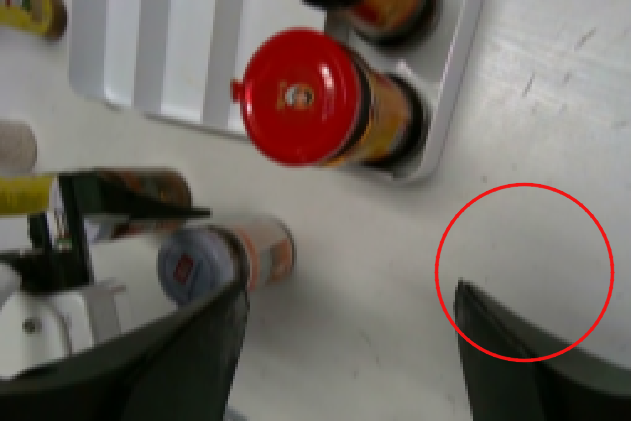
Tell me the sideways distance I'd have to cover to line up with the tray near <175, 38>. 172 mm left
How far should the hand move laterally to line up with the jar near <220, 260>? 97 mm left
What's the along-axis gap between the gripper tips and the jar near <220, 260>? 103 mm
